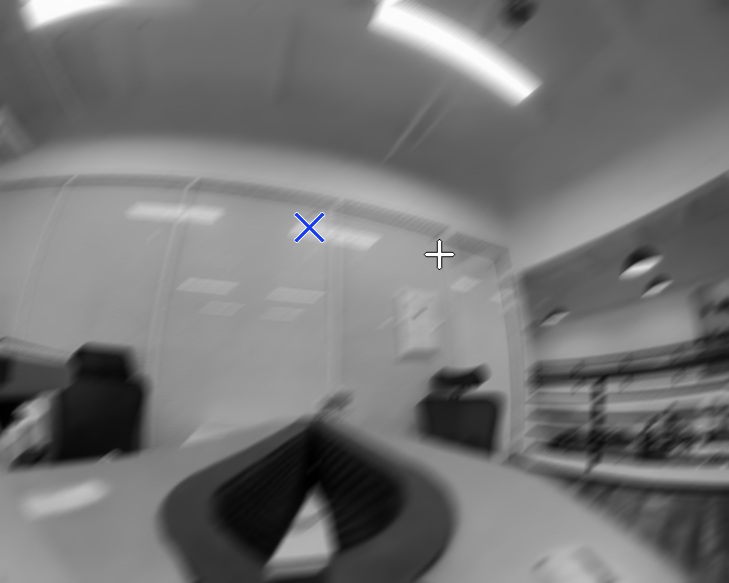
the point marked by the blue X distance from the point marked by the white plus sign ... 1.19 m.
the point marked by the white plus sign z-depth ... 2.18 m.
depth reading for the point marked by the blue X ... 1.68 m.
